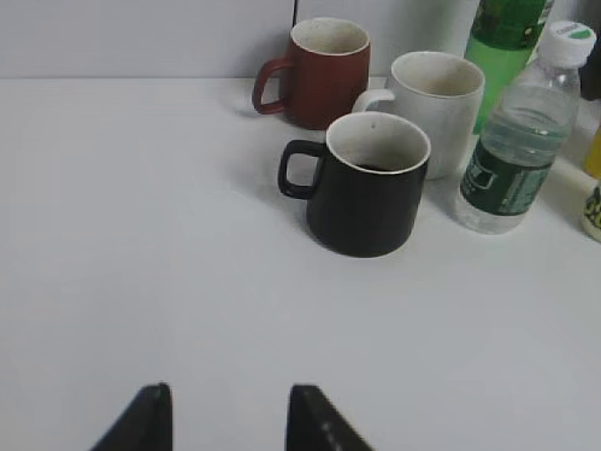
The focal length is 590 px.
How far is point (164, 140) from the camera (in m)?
0.598
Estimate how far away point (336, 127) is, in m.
0.479
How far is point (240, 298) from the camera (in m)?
0.457
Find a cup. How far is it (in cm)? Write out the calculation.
Pixel: (326, 59)
Opposite edges: (280, 59), (366, 87)
Apparent span = sqrt((366 - 280)^2 + (87 - 59)^2) = 90 px
Physical span: about 9.1 cm
Depth = focal length * physical span / apparent span = 590 * 9.1 / 90 = 59.7 cm
